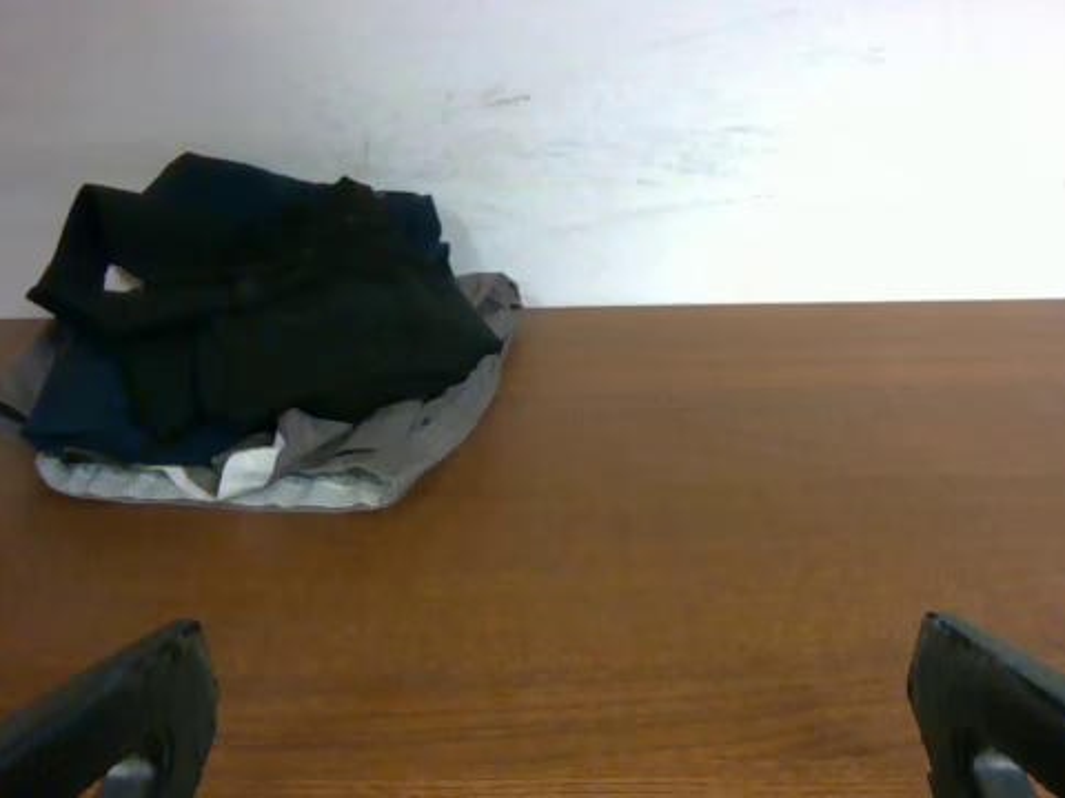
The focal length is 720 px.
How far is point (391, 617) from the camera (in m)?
0.324
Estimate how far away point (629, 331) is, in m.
0.585
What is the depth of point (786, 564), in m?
0.351
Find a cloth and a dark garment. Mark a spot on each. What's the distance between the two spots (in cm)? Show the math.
Cloth: pixel (331, 464), depth ≈ 39.2 cm
Dark garment: pixel (296, 309), depth ≈ 42.4 cm
Difference across the image ≈ 9.4 cm
Depth difference = 42.4 − 39.2 = 3.2 cm
Total distance = √(difference across the image² + depth difference²) = √(9.4² + 3.2²) = 9.9 cm
